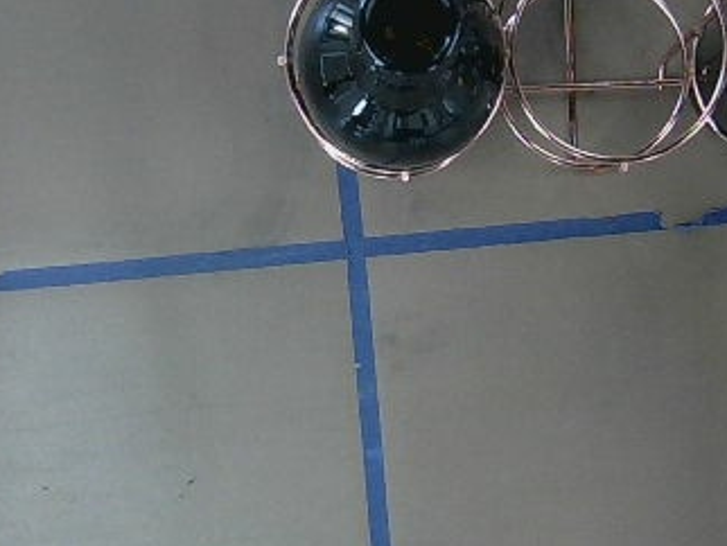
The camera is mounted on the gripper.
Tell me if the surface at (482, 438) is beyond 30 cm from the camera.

Yes.

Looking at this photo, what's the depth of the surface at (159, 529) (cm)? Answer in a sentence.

It's roughly 53.5 cm from the lens.

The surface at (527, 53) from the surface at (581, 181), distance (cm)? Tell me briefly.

Around 6.9 cm, point to point.

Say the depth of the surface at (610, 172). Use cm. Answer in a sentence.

It's about 51.4 cm away.

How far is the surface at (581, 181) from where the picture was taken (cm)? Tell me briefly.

Somewhere near 51.6 cm.

